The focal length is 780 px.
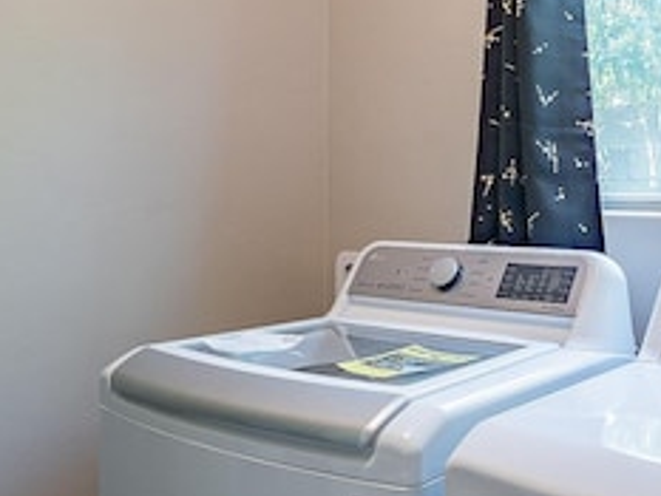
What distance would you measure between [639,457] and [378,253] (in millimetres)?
1023

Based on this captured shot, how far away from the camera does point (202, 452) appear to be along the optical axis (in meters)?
1.14

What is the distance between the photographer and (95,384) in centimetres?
185

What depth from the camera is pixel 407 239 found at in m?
2.03

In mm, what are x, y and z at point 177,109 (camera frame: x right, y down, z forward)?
(-329, -328, 1916)

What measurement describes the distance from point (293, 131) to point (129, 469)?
110 centimetres

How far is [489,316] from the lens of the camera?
144cm

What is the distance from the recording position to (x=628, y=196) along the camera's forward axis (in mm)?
1686

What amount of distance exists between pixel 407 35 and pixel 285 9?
0.34 meters

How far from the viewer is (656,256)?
1.55 m

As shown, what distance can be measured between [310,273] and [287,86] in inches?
20.2

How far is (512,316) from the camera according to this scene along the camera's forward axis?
4.62 ft

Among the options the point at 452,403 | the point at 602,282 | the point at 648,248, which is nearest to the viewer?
the point at 452,403

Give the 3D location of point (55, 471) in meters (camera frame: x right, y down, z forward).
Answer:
(-0.53, 0.45, 1.80)

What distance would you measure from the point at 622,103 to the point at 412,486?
119 centimetres

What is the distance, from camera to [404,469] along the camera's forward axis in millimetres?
899

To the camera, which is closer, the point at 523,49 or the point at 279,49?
the point at 523,49

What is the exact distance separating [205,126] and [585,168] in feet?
3.01

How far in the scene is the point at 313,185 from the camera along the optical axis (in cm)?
221

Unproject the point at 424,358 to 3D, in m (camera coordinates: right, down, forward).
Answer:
(0.16, 0.18, 1.28)

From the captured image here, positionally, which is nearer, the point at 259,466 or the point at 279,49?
the point at 259,466

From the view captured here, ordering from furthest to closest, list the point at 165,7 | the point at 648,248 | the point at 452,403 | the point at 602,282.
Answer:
the point at 165,7, the point at 648,248, the point at 602,282, the point at 452,403
